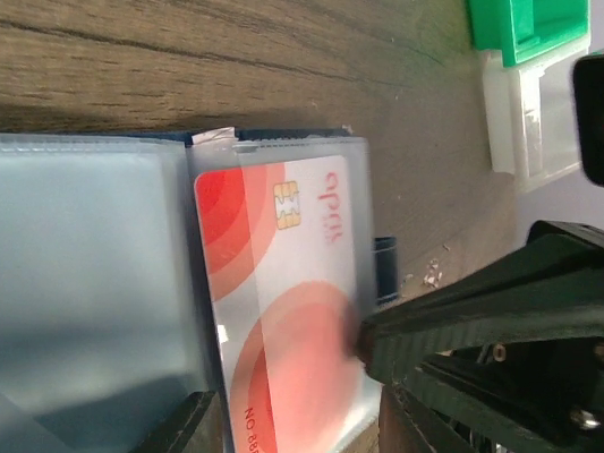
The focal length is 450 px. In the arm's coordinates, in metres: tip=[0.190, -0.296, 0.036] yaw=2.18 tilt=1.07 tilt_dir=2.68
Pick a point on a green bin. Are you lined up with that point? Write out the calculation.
Green bin: at (524, 18)
Spot straight below the gripper: (240, 403)
Gap right in the image: about 0.286 m
Gap up in the image: about 0.208 m
Image right, in the arm's axes = (cos(yaw), sin(yaw)) = (cos(2.18), sin(2.18)) = (-0.572, 0.820)
Image up, in the arm's axes = (-sin(yaw), cos(yaw)) = (-0.820, -0.572)
Move = gap right * image right + gap up * image up = 0.286 * (-0.572, 0.820) + 0.208 * (-0.820, -0.572) = (-0.334, 0.116) m
Target = tip + move = (0.190, -0.296) + (-0.334, 0.116) = (-0.144, -0.180) m
Length of the move = sqrt((-0.334)^2 + 0.116^2) = 0.354 m
Lined up (within 0.02 m)? 0.354 >= 0.02, so no
